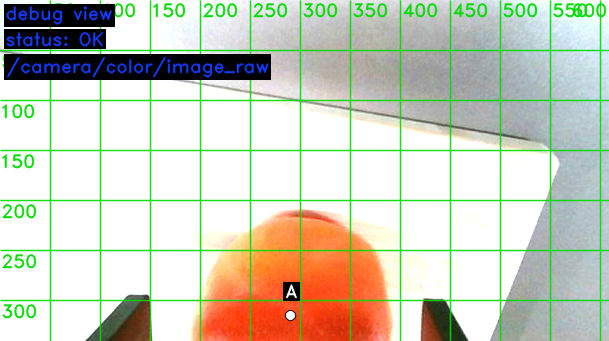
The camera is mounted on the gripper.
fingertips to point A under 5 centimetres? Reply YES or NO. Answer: YES
